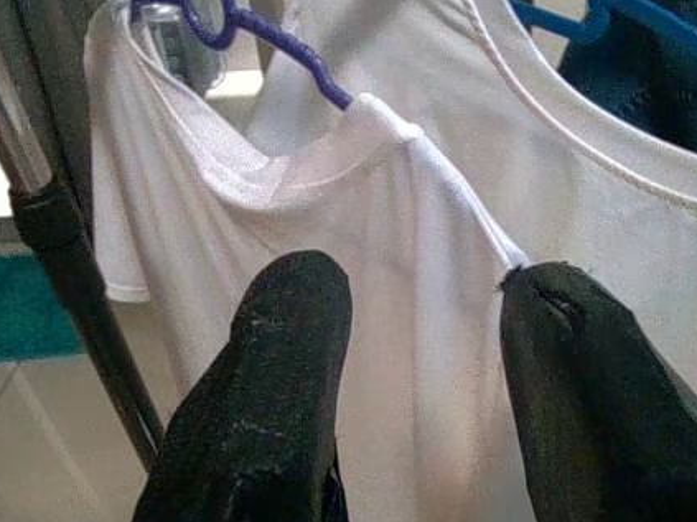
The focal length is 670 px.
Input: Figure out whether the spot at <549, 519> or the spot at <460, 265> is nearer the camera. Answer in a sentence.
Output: Comparing how far the spot at <460, 265> and the spot at <549, 519> are from the camera, the nearer is the spot at <549, 519>.
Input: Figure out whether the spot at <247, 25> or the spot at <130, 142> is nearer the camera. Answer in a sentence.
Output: Comparing how far the spot at <130, 142> and the spot at <247, 25> are from the camera, the nearer is the spot at <247, 25>.
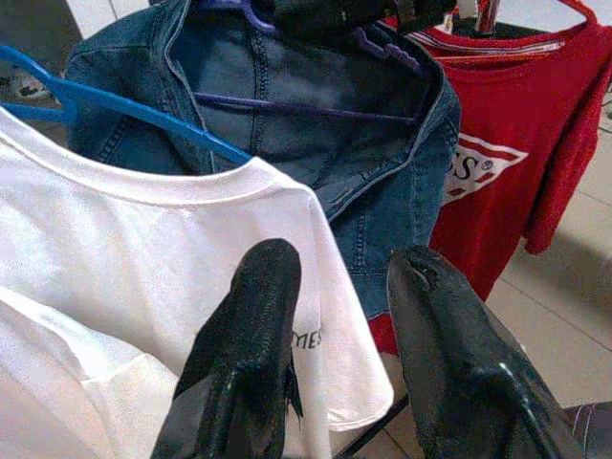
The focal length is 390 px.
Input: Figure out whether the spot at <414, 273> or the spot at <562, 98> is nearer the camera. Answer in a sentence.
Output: Comparing how far the spot at <562, 98> and the spot at <414, 273> are from the camera, the nearer is the spot at <414, 273>.
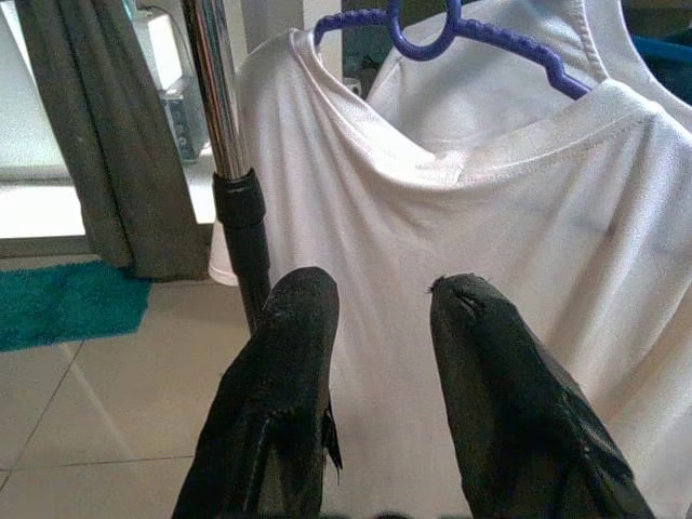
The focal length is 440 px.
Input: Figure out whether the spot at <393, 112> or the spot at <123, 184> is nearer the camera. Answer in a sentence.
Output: Comparing how far the spot at <123, 184> and the spot at <393, 112> are from the camera, the nearer is the spot at <393, 112>.
